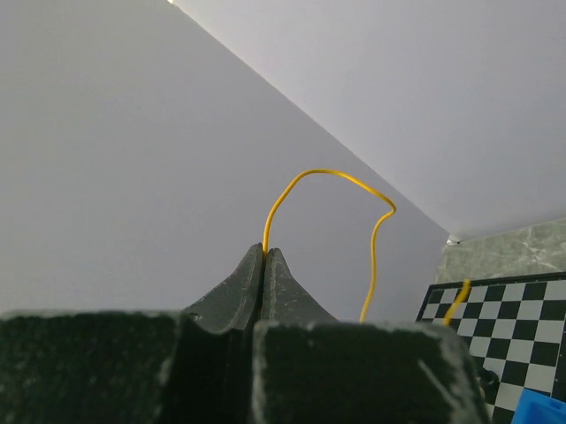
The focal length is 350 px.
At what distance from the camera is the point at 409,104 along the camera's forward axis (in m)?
0.660

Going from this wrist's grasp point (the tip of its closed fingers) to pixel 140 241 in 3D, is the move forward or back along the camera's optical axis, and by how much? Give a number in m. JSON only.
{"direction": "forward", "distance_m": 0.461}

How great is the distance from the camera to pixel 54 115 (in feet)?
1.964

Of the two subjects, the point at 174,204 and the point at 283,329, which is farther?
the point at 174,204

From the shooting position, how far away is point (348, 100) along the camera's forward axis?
730 mm

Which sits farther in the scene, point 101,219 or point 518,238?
point 518,238

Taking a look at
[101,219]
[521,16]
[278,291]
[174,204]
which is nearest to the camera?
[278,291]

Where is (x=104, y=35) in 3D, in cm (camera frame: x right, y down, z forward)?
(-34.7, -35.1, 67.2)

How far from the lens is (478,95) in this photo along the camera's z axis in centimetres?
57.7

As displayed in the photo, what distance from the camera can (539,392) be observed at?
463mm

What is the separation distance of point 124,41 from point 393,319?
812mm

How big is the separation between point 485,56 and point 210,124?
0.503 metres

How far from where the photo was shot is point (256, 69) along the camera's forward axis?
2.623 ft

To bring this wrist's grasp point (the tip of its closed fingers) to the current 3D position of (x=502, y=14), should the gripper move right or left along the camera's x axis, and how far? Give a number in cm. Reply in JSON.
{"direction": "right", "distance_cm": 31.2}

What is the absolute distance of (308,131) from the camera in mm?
810

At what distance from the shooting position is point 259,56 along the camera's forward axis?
0.761m

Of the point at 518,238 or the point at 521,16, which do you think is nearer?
the point at 521,16

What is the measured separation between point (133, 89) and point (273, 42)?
0.297 meters

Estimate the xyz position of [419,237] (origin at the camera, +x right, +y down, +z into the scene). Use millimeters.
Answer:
(340, 57, 851)

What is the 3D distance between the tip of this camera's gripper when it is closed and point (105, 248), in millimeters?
528

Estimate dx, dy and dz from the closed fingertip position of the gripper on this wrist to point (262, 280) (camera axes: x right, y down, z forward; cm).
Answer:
(0.0, 0.3, -4.2)

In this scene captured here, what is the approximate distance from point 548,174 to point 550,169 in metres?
0.013

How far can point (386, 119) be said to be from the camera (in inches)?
28.18

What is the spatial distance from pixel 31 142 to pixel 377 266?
713 millimetres

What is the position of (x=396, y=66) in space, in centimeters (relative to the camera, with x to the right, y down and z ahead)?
(20.6, -26.5, 61.6)

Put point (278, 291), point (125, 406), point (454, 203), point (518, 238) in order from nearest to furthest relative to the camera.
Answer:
point (125, 406) → point (278, 291) → point (518, 238) → point (454, 203)

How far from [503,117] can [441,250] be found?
38.3 centimetres
